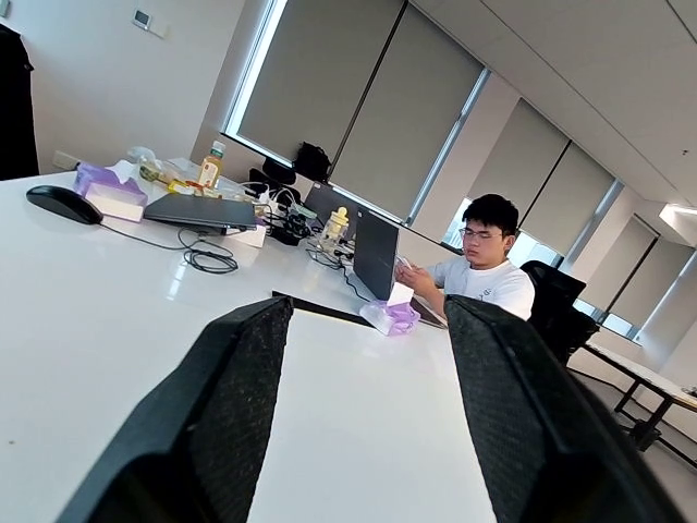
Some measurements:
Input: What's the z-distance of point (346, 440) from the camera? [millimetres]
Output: Somewhere near 364mm.
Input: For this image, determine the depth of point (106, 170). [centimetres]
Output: Roughly 63.1cm.
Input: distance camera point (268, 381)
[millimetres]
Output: Maybe 84mm.
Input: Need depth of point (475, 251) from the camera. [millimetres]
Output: The camera is 1278mm from point (475, 251).
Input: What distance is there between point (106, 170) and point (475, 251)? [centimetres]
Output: Best guess: 113.6cm.
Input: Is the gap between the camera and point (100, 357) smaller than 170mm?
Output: Nope.
